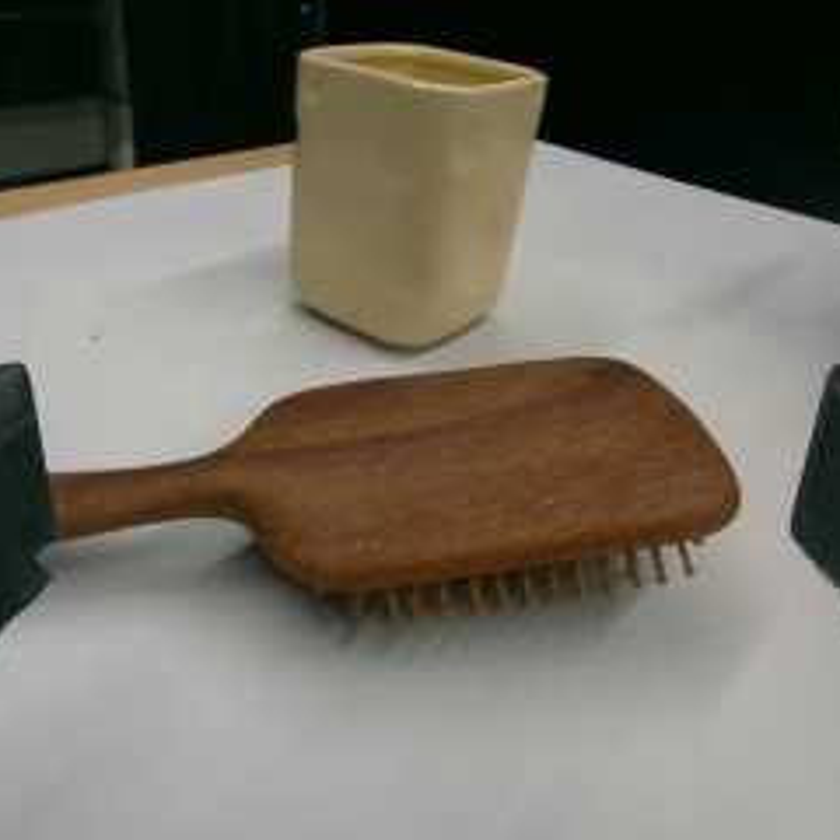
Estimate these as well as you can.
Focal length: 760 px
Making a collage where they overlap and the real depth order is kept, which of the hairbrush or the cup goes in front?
the hairbrush
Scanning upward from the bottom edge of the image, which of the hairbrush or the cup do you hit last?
the cup
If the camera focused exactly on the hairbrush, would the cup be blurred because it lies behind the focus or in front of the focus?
behind the focus
